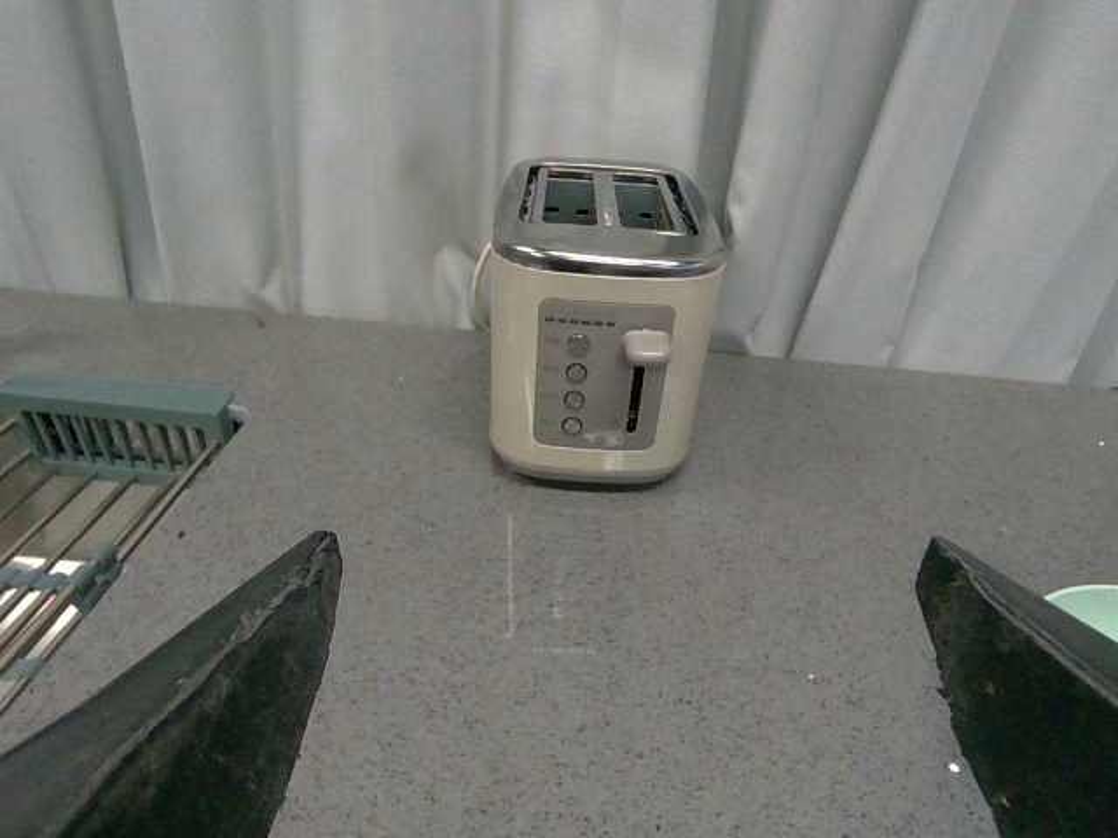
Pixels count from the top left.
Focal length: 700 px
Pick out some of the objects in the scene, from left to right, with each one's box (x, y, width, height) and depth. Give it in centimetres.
white curtain: [0, 0, 1118, 386], 59.6 cm
green dish rack: [0, 374, 238, 338], 60.8 cm
cream toaster: [489, 159, 236, 325], 42.2 cm
light green bowl: [1045, 585, 73, 57], 40.1 cm

